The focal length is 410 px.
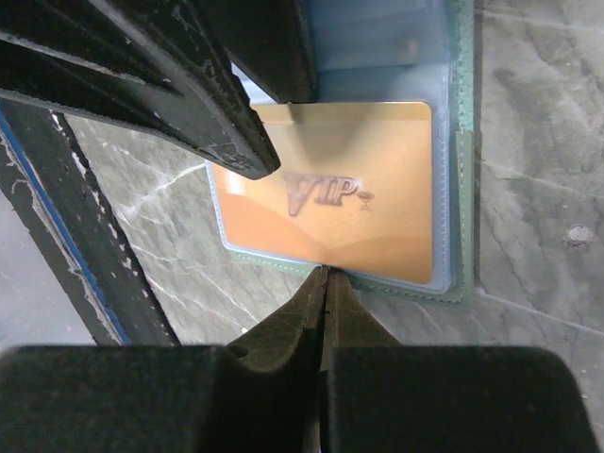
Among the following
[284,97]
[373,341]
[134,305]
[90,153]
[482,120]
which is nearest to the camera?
[373,341]

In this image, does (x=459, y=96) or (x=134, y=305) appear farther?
(x=134, y=305)

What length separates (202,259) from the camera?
0.207 m

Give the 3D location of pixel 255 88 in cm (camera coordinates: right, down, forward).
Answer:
(-1.5, -4.4, 13.3)

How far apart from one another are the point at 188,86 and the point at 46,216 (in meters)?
0.248

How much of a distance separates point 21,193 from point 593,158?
32.3 centimetres

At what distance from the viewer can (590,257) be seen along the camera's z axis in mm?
99

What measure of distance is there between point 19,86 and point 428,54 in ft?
0.297

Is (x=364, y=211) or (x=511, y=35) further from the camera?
(x=364, y=211)

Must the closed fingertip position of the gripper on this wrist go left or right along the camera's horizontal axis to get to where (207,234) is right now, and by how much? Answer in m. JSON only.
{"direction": "left", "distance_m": 0.053}

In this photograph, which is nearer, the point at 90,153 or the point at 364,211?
the point at 364,211

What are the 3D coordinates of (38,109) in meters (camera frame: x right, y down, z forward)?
(-0.140, -0.063, 0.232)

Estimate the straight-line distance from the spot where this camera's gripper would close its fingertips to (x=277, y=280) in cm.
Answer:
3.7

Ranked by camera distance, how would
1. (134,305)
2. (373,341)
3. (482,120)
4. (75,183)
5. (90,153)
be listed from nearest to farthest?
1. (373,341)
2. (482,120)
3. (90,153)
4. (75,183)
5. (134,305)

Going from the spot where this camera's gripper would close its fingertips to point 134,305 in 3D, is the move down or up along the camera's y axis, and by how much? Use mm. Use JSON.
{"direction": "down", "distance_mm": 34}

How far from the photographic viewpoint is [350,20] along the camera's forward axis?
10.4cm

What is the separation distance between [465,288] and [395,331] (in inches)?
1.50

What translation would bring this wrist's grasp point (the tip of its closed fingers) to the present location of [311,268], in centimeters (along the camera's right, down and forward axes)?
(-0.6, -0.2, 0.5)

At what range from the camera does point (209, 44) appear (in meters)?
0.077

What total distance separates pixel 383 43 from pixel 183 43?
5.3 centimetres

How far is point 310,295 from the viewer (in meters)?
0.111

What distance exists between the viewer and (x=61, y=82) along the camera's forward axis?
93mm

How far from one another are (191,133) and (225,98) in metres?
0.021

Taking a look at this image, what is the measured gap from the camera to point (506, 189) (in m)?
0.104

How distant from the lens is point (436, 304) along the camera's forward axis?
5.31 inches

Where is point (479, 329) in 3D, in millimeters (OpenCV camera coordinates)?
(59, 34, 129)

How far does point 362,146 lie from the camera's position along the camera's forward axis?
11.6cm
